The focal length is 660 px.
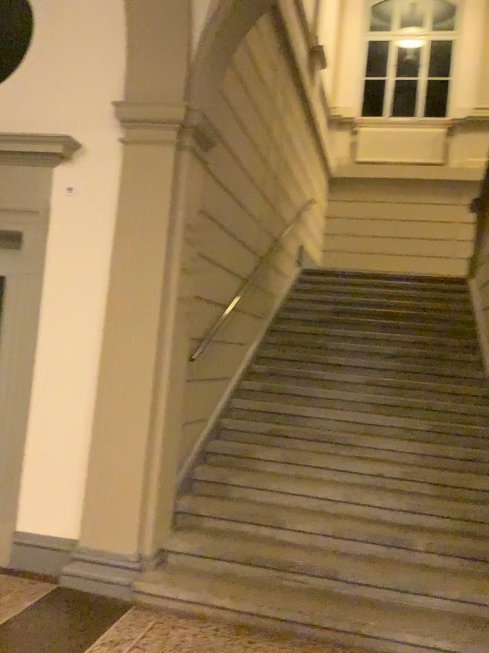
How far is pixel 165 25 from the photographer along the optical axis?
4025 mm

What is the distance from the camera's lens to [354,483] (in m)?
4.72

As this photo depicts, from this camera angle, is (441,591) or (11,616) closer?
(11,616)

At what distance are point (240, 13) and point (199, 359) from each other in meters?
2.32

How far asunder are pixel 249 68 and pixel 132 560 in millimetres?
3500

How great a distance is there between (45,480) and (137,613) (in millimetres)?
1097

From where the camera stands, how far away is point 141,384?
4.03 metres

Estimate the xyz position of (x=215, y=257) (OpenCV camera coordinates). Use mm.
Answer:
(-205, -487, 4641)

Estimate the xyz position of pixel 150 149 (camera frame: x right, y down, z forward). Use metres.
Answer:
(-0.59, -1.11, 4.10)

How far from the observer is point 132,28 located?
13.3 ft

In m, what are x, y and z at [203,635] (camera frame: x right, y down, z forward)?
(-0.22, 1.62, 3.47)

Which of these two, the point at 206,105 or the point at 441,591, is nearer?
the point at 441,591

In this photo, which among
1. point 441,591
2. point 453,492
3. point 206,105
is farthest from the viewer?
point 453,492

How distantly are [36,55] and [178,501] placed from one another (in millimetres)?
3212

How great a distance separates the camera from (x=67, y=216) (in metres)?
4.30

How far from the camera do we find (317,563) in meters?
4.01

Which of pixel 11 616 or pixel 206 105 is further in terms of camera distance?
pixel 206 105

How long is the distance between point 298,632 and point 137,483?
49.3 inches

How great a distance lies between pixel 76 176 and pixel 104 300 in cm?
84

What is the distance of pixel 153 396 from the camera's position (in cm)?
402

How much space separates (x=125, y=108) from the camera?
4.12m

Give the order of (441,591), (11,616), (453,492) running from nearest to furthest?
(11,616) → (441,591) → (453,492)

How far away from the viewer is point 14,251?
4695 mm
